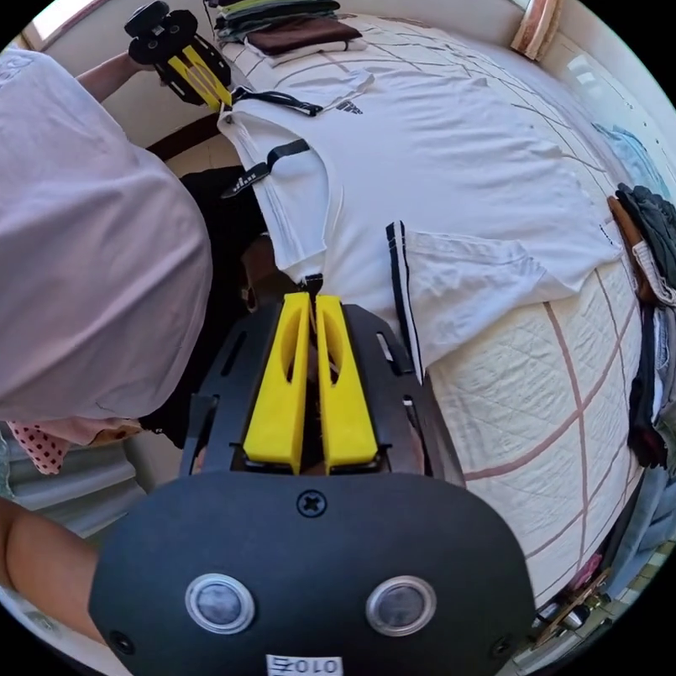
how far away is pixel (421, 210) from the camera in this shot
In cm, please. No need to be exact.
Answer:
Pixel (421, 210) sits about 23 cm away.
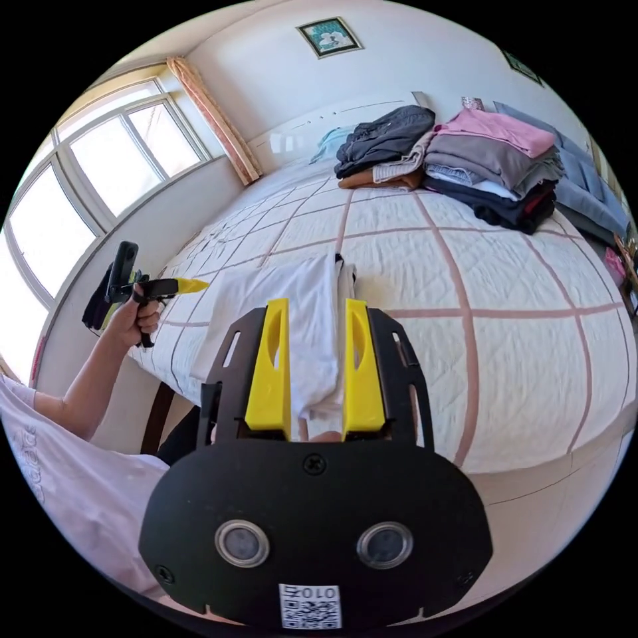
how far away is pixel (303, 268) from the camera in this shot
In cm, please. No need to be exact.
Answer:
Pixel (303, 268) sits about 28 cm away.
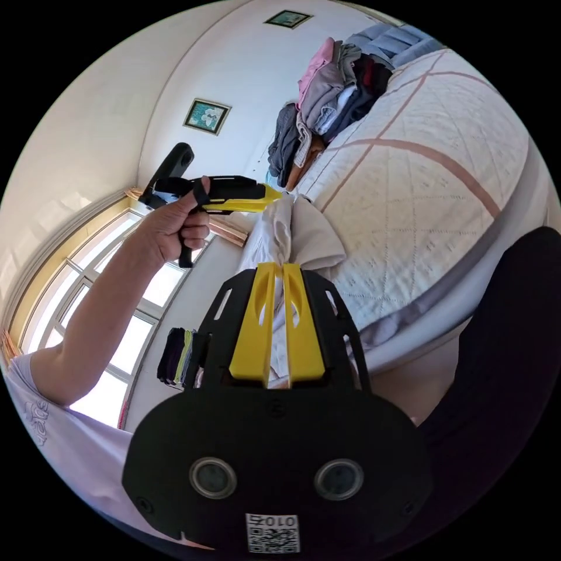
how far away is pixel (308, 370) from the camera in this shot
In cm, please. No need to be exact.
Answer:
Pixel (308, 370) sits about 6 cm away.
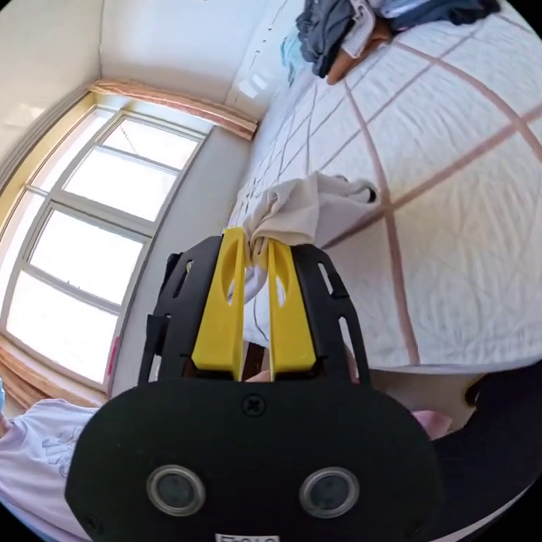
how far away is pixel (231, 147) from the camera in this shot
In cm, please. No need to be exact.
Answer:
Pixel (231, 147) sits about 181 cm away.
